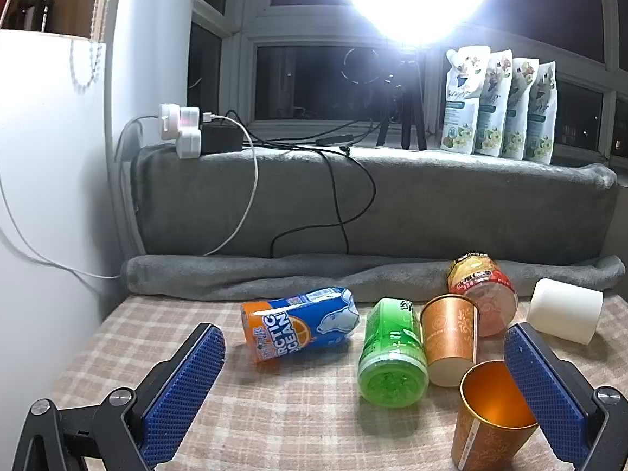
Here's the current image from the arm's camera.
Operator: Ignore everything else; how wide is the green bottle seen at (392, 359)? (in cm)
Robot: Roughly 5.7 centimeters.
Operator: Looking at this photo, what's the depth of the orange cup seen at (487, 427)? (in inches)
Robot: Roughly 6.9 inches.
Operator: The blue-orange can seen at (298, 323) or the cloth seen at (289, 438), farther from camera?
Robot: The blue-orange can.
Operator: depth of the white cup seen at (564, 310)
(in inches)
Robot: Roughly 13.9 inches.
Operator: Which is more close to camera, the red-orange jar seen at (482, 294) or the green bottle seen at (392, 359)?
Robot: The green bottle.
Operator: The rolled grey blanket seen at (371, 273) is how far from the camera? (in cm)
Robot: Roughly 45.5 centimeters.
